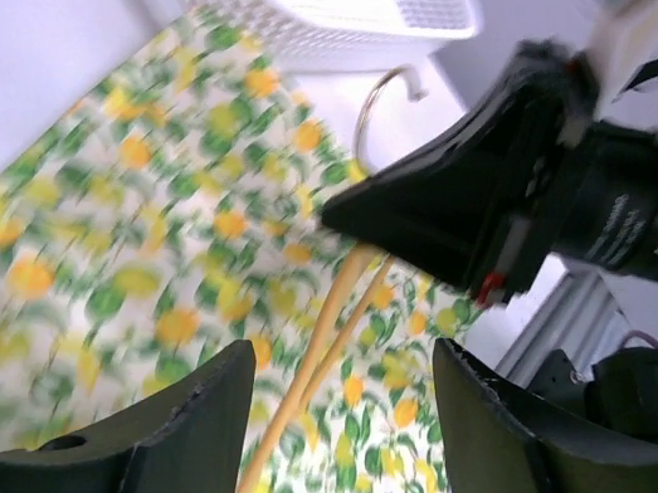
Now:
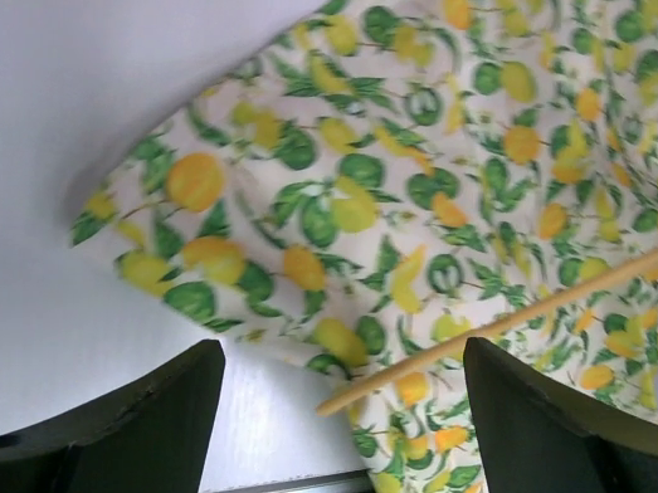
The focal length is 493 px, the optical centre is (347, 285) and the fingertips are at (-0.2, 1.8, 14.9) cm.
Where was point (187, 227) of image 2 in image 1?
out of view
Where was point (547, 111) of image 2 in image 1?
[179, 282]
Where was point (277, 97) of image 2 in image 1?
out of view
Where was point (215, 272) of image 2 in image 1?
out of view
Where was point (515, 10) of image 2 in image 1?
[88, 233]
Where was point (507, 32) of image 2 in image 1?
[96, 251]
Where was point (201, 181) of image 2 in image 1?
out of view
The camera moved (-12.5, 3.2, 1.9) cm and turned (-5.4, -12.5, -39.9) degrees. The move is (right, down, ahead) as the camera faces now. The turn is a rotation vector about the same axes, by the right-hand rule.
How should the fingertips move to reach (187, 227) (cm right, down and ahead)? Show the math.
Match in image 1: out of view, so can't triangulate
Depth ~ 18.9 cm
Right of the camera = (x - centre x) * depth / focal length = (187 - 347) * 18.9 / 493 = -6.1 cm
Down from the camera = (y - centre y) * depth / focal length = (227 - 285) * 18.9 / 493 = -2.2 cm
From the fingertips = (right, down, depth) - fingertips = (-6.1, -2.2, 18.9) - (-0.2, 1.8, 14.9) = (-5.9, -4.0, 4.0) cm
Between the fingers? no
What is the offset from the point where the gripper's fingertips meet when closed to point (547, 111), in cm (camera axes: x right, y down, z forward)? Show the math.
Match in image 1: (179, 282)
Lens distortion: small
With the camera's turn undone = (179, 282) rotated by (5.4, 12.5, 39.9) degrees = (337, 171)
Disparity in x = 337 - 547 = -210 px
Pixels from centre = 337 - 347 = -10 px
Depth = (focal length * move right - pixels from centre * move ahead) / disparity = (493 * (-12.5) - (-10) * 1.9) / (-210) = (-6162.5 - (-19)) / (-210) = -6143.5 / (-210) = 29.3 cm
Right of the camera = (x - centre x) * depth / focal length = (547 - 347) * 29.3 / 493 = 11.9 cm
Down from the camera = (y - centre y) * depth / focal length = (111 - 285) * 29.3 / 493 = -10.3 cm
From the fingertips = (right, down, depth) - fingertips = (11.9, -10.3, 29.3) - (-0.2, 1.8, 14.9) = (12.1, -12.1, 14.4) cm
Between the fingers? no
